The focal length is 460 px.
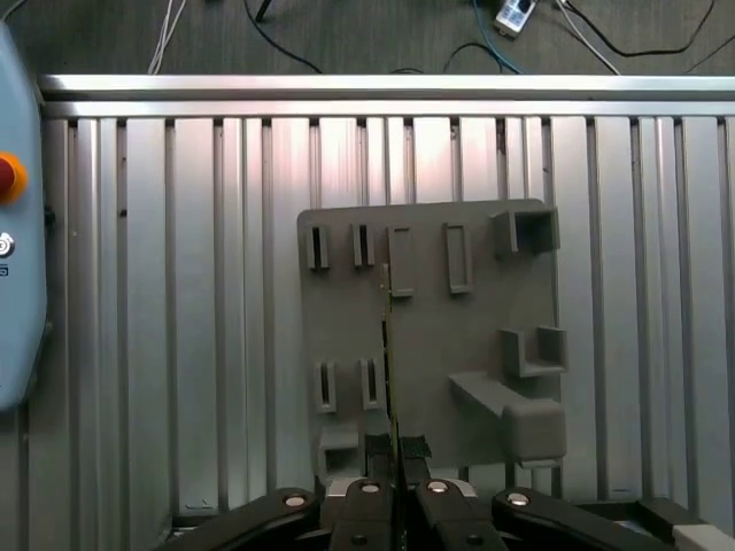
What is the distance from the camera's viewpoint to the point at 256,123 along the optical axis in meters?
0.379

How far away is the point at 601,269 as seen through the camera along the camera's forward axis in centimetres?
38.9

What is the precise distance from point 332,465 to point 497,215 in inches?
9.19

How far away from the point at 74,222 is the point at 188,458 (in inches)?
8.54

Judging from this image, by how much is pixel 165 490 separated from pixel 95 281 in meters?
0.179

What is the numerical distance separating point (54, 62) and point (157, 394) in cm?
127.6

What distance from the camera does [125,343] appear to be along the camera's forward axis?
36.9 cm

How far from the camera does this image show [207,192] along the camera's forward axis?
37.6 cm

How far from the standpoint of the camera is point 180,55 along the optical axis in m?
1.213

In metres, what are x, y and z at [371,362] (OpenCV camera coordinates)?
(0.005, 0.063, 0.359)

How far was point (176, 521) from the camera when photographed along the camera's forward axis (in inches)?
14.15

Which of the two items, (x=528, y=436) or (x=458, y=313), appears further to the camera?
(x=458, y=313)

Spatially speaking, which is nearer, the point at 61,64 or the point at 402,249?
the point at 402,249

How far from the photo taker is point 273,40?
1220mm

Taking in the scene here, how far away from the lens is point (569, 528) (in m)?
0.094

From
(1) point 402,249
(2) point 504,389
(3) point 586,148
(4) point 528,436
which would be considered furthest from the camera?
(3) point 586,148

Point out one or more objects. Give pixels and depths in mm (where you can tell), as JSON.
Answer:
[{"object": "light-blue teach pendant", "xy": [17, 230], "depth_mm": 329}, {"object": "grey holder plate", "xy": [482, 299], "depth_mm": 374}, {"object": "ram", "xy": [389, 346]}, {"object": "slatted aluminium table", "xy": [173, 288], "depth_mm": 374}]

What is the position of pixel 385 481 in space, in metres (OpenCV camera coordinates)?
(0.005, 0.050, 0.113)
